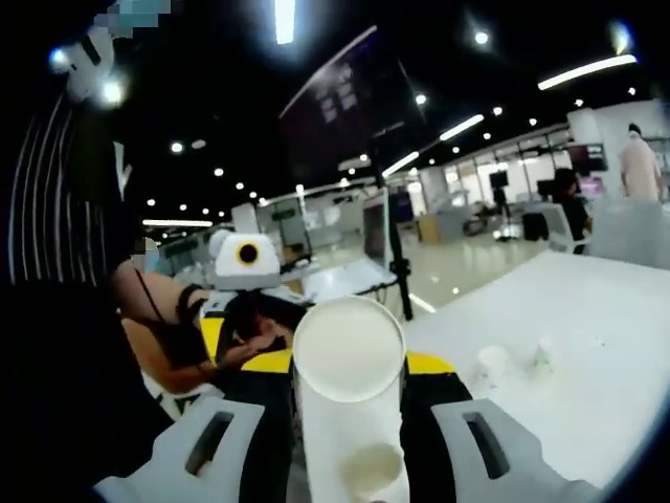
Depth-wise, of point (194, 245) and the held cup seen at (349, 362), the nearer is the held cup seen at (349, 362).
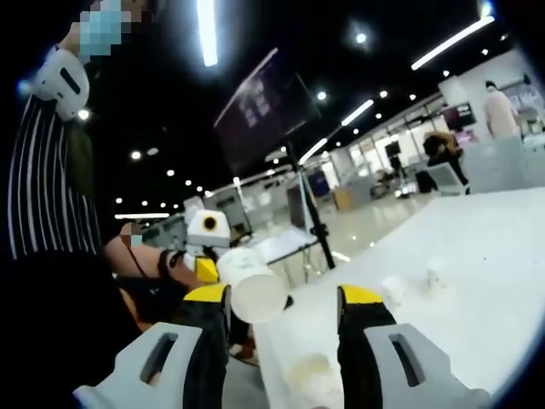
Depth-wise, of point (368, 278) and the held cup seen at (249, 284), the nearer is the held cup seen at (249, 284).
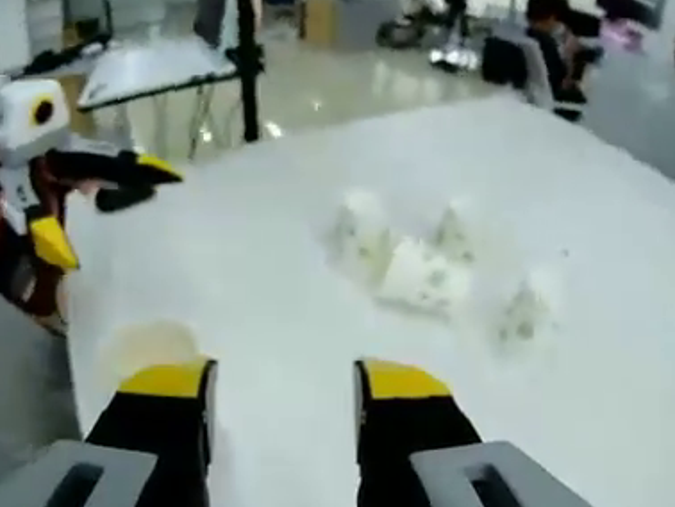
Depth-wise, of point (329, 56) and point (581, 363), the nearer is point (581, 363).
